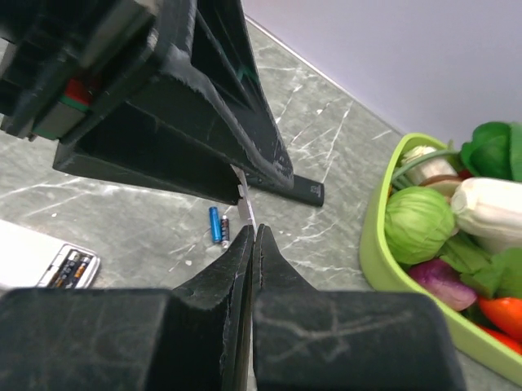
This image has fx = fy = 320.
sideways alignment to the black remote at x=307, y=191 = Right 0.058 m.
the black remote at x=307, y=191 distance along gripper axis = 0.200 m.
